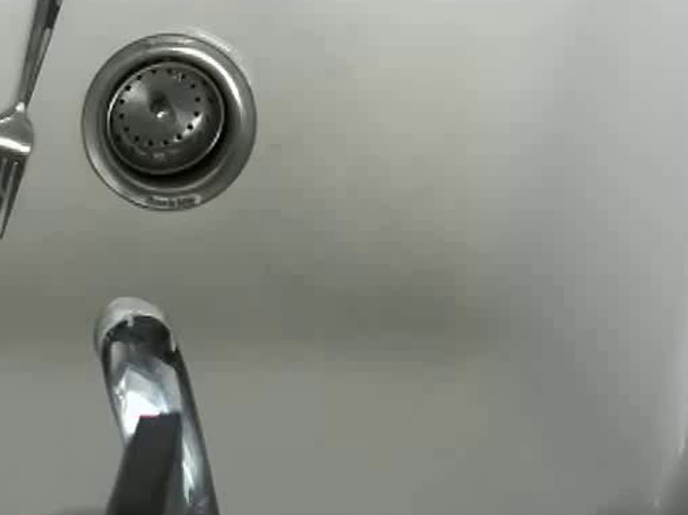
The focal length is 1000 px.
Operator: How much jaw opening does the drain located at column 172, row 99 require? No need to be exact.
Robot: The real width of the drain located at column 172, row 99 is roughly 11 cm.
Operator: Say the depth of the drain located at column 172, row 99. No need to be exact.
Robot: Looking through the camera, the drain located at column 172, row 99 is about 64 cm away.
